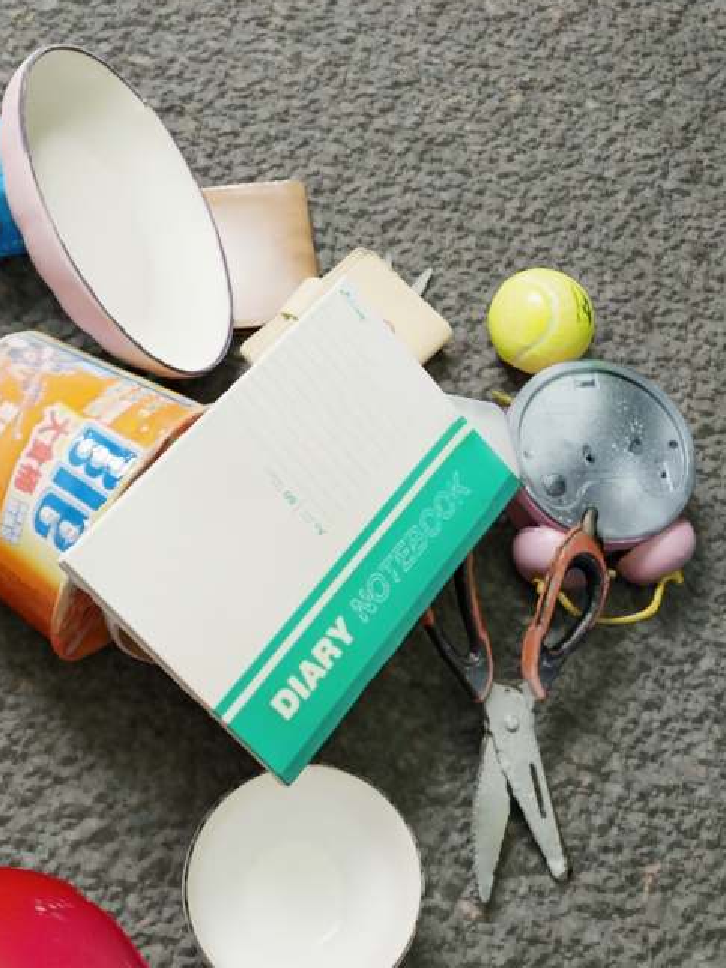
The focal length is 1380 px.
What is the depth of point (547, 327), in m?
0.823
